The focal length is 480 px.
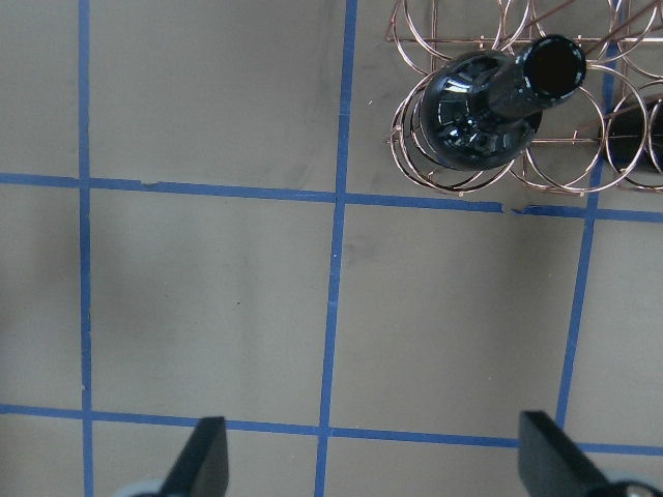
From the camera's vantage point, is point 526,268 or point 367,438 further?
point 367,438

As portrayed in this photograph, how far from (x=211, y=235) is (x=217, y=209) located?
0.084 ft

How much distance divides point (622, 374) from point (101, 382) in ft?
1.72

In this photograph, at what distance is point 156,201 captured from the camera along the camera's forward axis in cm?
45.7

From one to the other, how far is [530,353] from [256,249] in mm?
289

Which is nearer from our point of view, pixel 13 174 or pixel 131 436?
pixel 13 174

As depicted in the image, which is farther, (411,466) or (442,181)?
(411,466)

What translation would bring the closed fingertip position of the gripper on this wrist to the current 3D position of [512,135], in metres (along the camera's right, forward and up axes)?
(0.090, 0.118, 0.124)

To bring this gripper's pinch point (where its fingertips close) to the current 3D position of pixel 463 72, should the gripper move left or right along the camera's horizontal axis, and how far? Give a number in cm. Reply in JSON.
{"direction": "right", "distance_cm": 6.2}

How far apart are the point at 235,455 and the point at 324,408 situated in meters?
0.11

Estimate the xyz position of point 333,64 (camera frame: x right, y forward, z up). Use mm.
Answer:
(-4, 435, 165)

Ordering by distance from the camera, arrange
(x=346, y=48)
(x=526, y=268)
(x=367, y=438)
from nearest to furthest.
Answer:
(x=346, y=48)
(x=526, y=268)
(x=367, y=438)

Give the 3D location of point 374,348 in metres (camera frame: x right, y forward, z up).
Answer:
(0.037, 0.476, -0.102)

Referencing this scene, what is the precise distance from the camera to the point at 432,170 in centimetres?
44.5

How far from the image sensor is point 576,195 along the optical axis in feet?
1.47

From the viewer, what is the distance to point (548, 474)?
4.91 inches

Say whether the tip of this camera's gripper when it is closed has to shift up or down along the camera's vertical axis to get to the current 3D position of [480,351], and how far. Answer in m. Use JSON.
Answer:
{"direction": "down", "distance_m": 0.045}

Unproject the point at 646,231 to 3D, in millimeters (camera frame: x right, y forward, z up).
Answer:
(294, 453, 14)

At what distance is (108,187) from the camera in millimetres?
456

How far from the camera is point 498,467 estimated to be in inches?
19.43

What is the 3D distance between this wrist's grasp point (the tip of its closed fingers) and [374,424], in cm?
35.2

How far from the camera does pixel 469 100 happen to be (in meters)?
0.27

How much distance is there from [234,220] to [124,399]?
220mm

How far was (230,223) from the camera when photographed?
0.46 meters

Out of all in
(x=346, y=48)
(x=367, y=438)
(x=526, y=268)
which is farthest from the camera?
(x=367, y=438)

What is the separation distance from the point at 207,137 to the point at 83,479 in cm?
38.4

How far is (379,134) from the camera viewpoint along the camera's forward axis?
0.44 meters
